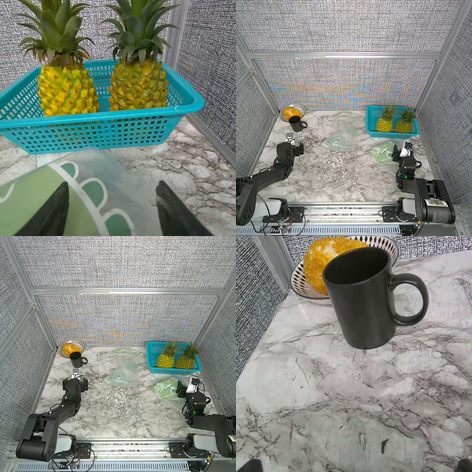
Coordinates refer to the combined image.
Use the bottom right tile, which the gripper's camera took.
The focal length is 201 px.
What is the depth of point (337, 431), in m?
0.21
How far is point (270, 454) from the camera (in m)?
0.21
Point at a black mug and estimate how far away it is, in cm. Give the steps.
Pixel: (365, 301)
Endpoints: (334, 310), (419, 277)
Span in pixels = √((419 − 334)² + (310 − 277)²) = 91 px
True span ≈ 10.2 cm
Depth = focal length × true span / span in pixels = 201 × 10.2 / 91 = 22.5 cm
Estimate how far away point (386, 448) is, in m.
0.19
